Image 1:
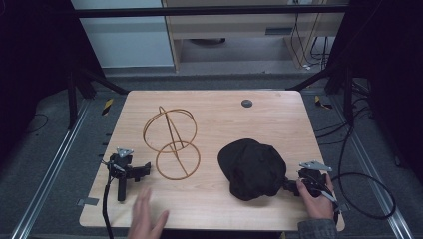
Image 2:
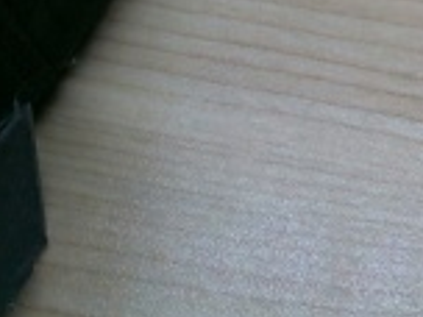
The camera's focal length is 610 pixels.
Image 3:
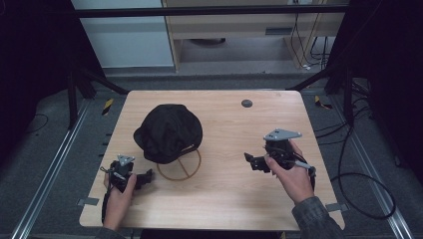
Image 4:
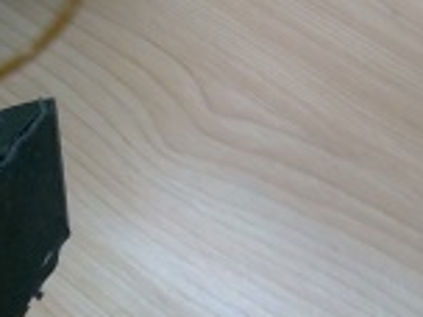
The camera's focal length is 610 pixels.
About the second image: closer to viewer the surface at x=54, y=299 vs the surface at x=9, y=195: The surface at x=9, y=195
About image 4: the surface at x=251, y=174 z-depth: 256 mm
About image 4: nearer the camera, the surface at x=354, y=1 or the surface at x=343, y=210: The surface at x=343, y=210
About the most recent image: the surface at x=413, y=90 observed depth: 267 mm
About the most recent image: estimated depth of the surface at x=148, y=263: 244 mm
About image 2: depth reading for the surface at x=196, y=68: 112 mm
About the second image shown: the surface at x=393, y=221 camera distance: 98 mm
